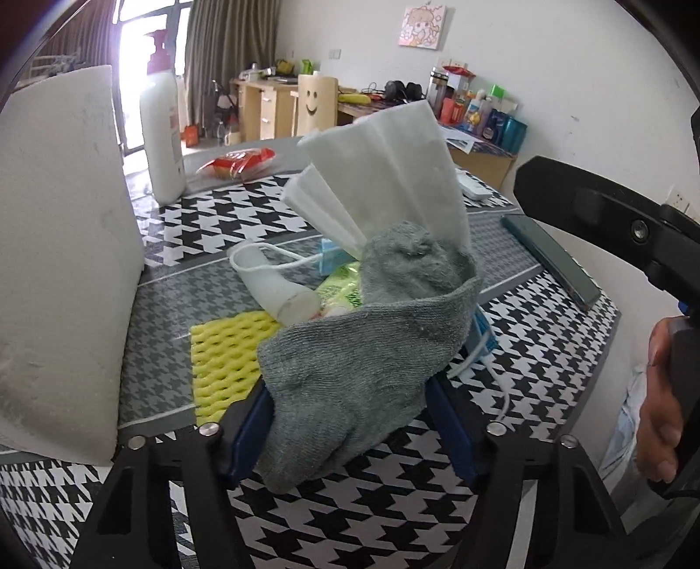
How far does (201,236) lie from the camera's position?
0.655ft

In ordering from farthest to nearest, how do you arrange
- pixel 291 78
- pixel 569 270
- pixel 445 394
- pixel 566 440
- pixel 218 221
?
pixel 291 78 > pixel 569 270 > pixel 218 221 > pixel 445 394 > pixel 566 440

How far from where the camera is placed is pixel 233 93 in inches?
79.63

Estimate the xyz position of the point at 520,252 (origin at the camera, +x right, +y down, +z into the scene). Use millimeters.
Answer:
(197, -61, 268)

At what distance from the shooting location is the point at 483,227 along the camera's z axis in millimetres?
285

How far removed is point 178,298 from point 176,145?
176mm

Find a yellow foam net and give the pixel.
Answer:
[223,355]

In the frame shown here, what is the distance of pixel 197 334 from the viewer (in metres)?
0.132

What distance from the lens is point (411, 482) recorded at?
0.110 m

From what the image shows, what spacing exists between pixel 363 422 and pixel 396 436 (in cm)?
3.5

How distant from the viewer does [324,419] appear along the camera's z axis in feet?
0.320

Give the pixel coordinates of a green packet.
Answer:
(341,289)

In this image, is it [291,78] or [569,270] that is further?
[291,78]

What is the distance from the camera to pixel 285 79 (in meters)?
1.637

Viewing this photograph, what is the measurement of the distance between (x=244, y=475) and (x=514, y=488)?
0.253 ft

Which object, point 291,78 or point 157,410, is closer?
point 157,410

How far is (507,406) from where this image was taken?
143 mm

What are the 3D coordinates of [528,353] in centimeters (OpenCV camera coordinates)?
(13.5, 3.7, 17.3)

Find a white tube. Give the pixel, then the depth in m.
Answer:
(280, 293), 0.141 m

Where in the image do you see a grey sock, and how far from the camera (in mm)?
[372, 342], 99 mm

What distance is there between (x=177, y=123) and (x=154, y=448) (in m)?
0.289
